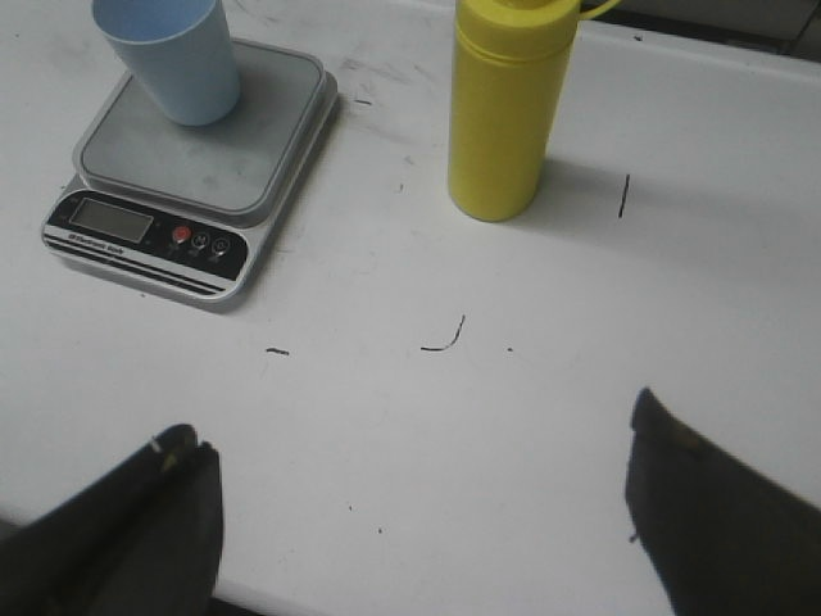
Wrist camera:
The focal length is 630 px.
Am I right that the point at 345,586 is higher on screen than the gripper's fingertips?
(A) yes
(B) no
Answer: (B)
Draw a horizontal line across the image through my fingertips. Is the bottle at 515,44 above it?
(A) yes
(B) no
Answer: (A)
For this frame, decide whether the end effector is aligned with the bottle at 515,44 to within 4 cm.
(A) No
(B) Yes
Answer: (A)
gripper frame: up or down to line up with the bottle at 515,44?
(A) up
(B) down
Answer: (A)
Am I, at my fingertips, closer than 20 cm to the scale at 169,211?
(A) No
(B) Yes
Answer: (A)
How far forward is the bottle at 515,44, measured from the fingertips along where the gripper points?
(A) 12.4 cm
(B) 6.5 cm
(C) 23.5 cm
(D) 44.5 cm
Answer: (C)
